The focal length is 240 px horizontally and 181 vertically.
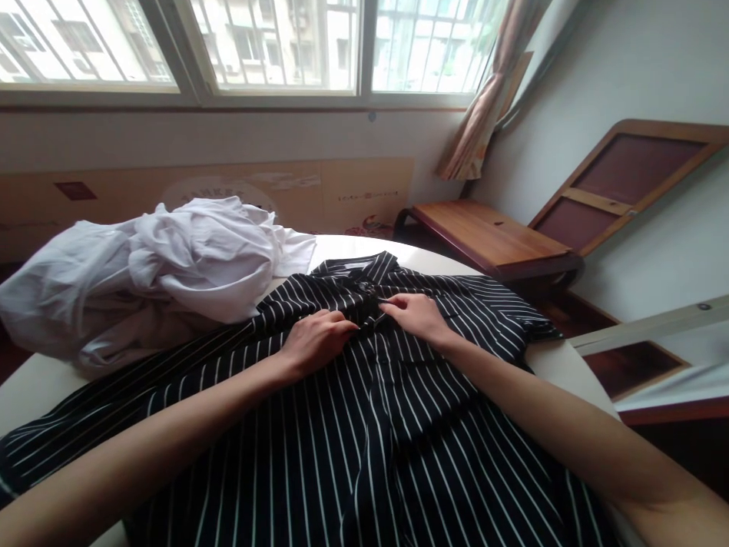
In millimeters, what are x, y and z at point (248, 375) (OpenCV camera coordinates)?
(-129, 150, 262)

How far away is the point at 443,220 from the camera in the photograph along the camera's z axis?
1.255m

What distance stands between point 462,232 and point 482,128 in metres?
0.689

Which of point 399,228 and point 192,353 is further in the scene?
point 399,228

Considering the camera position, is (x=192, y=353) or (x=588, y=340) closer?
(x=192, y=353)

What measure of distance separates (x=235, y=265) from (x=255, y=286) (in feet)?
0.158

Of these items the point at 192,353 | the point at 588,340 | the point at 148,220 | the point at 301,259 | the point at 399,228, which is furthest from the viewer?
the point at 399,228

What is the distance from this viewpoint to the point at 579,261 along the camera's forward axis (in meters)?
1.130

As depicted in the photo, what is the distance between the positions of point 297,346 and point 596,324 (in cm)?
147.4

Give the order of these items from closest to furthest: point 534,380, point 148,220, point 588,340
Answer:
point 534,380 → point 148,220 → point 588,340

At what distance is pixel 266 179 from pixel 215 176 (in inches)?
8.79

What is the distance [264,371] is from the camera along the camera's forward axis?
268 mm

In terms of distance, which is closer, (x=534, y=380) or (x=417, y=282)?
(x=534, y=380)

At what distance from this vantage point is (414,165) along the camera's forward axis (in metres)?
1.432

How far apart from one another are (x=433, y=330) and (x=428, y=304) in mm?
51

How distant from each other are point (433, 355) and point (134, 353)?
1.296 ft

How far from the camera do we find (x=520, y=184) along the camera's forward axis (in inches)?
55.45

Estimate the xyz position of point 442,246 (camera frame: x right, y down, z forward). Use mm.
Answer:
(364, -168, 1160)

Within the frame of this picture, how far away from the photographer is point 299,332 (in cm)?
32.3

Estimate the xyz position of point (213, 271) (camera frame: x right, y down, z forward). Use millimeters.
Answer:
(-208, -4, 323)

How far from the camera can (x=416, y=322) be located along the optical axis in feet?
1.094

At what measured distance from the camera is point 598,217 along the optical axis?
111.4 centimetres

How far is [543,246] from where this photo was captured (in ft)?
3.611
